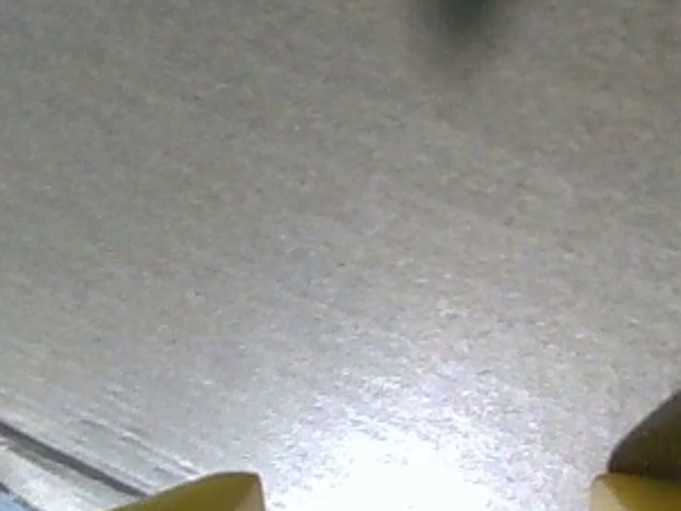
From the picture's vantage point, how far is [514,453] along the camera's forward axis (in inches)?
4.04

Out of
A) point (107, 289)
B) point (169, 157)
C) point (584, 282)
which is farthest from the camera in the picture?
point (107, 289)

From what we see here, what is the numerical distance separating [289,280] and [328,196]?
0.055ft

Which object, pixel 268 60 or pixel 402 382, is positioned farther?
pixel 402 382

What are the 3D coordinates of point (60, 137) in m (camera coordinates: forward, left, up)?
(0.111, 0.034, 0.015)

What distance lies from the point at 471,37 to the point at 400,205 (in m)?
0.022

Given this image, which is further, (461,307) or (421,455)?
(421,455)

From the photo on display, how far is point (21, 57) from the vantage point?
10.5cm

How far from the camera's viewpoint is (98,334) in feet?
0.463

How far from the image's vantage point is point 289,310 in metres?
0.109

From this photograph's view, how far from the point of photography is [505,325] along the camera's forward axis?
0.293 ft

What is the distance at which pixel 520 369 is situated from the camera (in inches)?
3.64

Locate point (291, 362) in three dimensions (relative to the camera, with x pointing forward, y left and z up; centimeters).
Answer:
(11.6, 0.6, -1.3)

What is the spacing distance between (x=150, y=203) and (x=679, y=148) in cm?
6.6

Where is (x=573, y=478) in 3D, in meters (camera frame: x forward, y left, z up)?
(0.100, -0.026, -0.025)

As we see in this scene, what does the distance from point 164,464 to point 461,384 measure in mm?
78

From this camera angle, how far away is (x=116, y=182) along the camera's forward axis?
0.363ft

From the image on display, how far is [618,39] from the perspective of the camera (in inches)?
2.46

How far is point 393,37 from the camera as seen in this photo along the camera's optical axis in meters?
0.074

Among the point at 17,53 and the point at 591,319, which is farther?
the point at 17,53

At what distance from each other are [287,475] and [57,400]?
0.053 metres

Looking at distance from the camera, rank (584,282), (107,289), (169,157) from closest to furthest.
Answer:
(584,282), (169,157), (107,289)

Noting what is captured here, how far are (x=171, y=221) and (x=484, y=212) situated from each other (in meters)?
0.045
